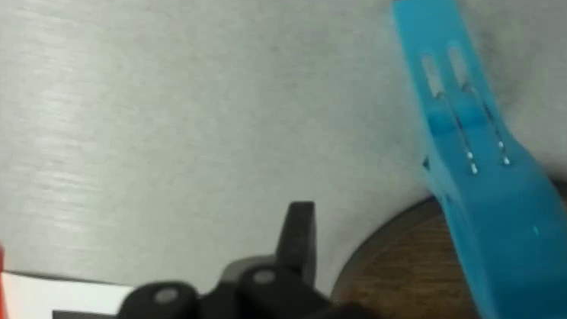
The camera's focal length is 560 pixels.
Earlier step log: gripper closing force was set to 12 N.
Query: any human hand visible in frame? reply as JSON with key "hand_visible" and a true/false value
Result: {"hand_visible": false}
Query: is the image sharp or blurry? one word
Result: Blurry
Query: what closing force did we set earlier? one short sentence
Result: The closing force was set to 12 N.
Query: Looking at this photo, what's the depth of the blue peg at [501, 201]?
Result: 13.7 cm
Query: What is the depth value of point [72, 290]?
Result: 27.3 cm
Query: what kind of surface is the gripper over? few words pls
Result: smooth, light grey surface
